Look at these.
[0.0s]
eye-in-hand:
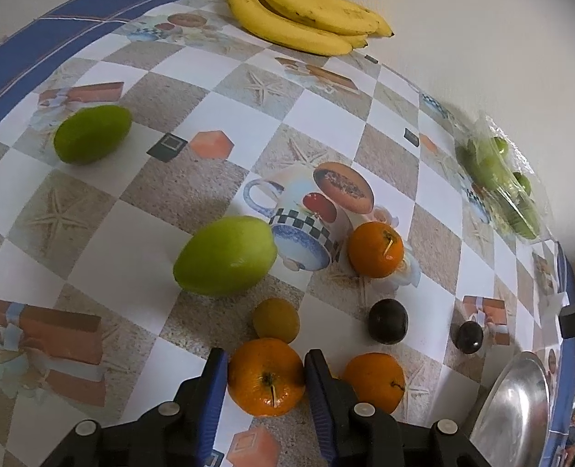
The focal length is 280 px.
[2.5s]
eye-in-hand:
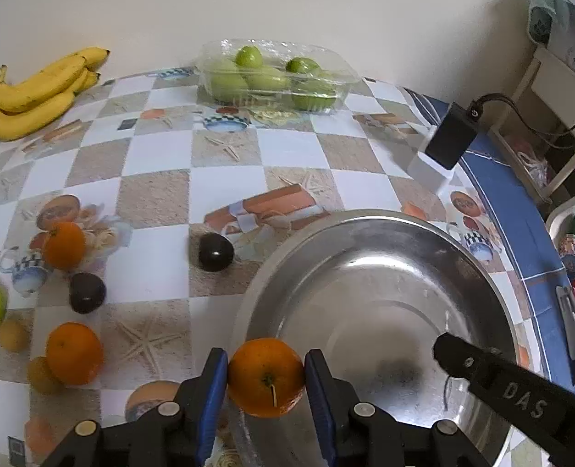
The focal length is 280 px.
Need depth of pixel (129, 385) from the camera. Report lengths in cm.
13.9
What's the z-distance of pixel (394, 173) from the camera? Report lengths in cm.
29.9
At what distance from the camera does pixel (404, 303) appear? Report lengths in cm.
20.7
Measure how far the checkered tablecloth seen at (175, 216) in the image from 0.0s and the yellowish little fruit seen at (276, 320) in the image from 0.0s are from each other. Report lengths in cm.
8.8
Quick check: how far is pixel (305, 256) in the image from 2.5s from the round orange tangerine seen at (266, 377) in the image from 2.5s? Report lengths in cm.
9.7
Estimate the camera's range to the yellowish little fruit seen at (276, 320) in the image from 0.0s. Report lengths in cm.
13.8
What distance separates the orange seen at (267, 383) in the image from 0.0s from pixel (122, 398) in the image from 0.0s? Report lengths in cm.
8.2
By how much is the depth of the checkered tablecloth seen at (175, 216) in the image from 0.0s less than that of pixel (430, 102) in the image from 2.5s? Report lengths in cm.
30.2
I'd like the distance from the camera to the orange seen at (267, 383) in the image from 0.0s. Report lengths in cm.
10.8
